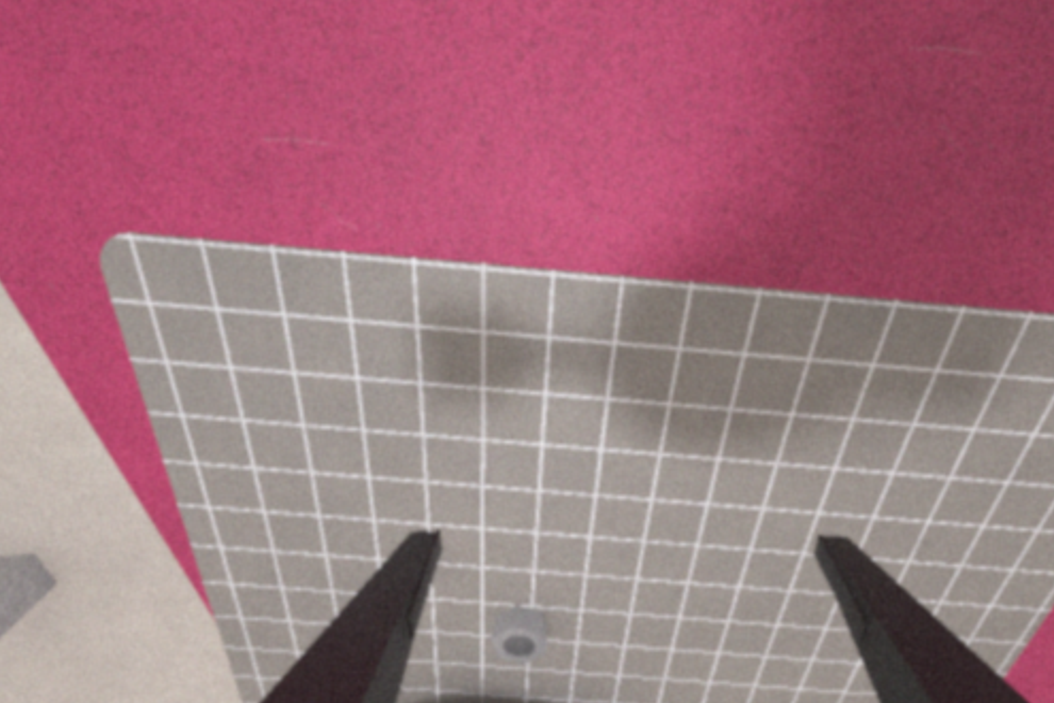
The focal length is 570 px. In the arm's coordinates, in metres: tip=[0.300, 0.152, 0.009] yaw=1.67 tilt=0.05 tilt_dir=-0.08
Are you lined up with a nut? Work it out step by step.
Nut: pixel (524, 625)
Where the gripper would land: (617, 386)
Gap right in the picture ~ -0.043 m
Gap up in the picture ~ -0.134 m
Picture right, in the arm's axes = (cos(yaw), sin(yaw)) = (cos(1.67), sin(1.67)) = (-0.099, 0.995)
Picture up, in the arm's axes = (-sin(yaw), cos(yaw)) = (-0.995, -0.099)
Move = gap right * picture right + gap up * picture up = -0.043 * (-0.099, 0.995) + (-0.134) * (-0.995, -0.099) = (0.138, -0.030) m
Target = tip + move = (0.300, 0.152) + (0.138, -0.030) = (0.438, 0.122) m
Length of the move = sqrt(0.138**2 + (-0.030)**2) = 0.141 m
Lined up (within 0.02 m)? 0.141 >= 0.02, so no
